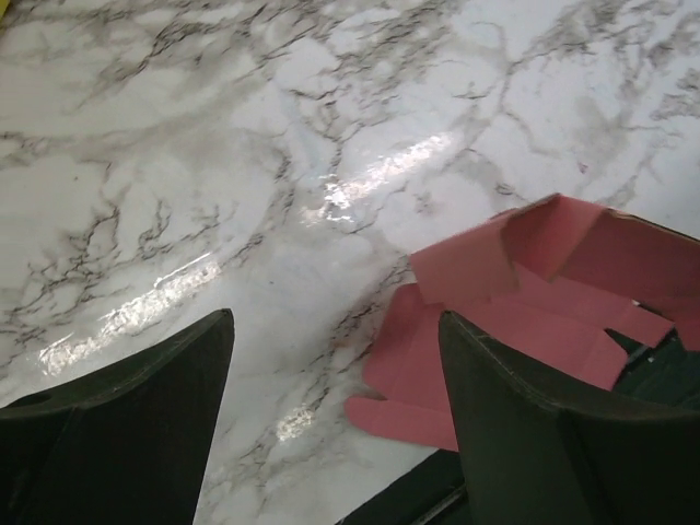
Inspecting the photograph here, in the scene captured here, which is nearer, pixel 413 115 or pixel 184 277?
pixel 184 277

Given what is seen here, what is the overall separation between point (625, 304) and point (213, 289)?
253mm

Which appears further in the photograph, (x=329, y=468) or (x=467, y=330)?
(x=329, y=468)

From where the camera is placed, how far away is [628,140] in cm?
32.5

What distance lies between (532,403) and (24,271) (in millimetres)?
262

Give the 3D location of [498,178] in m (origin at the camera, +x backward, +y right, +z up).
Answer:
(-0.298, 0.101, 0.062)

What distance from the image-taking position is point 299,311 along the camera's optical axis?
0.852ft

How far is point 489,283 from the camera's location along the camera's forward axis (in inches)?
6.68

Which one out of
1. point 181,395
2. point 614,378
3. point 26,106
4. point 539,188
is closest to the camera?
point 181,395

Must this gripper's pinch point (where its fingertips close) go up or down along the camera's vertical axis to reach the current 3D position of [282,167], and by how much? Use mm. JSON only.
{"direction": "up", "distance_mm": 81}

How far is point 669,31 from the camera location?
34.4 centimetres

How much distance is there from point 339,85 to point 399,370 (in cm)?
18.5

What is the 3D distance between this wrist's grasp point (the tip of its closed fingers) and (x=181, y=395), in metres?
0.059

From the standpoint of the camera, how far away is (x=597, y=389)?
0.082 metres

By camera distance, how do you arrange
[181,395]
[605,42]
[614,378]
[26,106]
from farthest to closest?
1. [605,42]
2. [614,378]
3. [26,106]
4. [181,395]

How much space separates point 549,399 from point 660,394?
0.310m

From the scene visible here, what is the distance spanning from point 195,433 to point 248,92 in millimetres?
217

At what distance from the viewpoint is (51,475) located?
6.1 cm

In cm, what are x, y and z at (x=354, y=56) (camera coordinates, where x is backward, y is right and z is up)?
(-28.3, 0.1, 14.1)

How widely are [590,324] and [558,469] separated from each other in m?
0.237

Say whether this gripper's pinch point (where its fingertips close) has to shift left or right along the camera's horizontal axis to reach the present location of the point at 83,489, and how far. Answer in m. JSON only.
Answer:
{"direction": "left", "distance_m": 0.037}

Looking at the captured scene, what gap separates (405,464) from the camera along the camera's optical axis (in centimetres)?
26.5

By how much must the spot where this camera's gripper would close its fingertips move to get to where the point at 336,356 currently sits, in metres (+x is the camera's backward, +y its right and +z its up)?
(-0.113, -0.004, -0.035)

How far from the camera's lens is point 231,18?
0.268m

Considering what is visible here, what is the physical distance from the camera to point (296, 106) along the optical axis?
0.271 meters

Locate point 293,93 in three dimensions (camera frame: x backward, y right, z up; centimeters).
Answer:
(-27.2, -3.8, 11.1)

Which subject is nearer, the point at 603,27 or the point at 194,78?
the point at 194,78
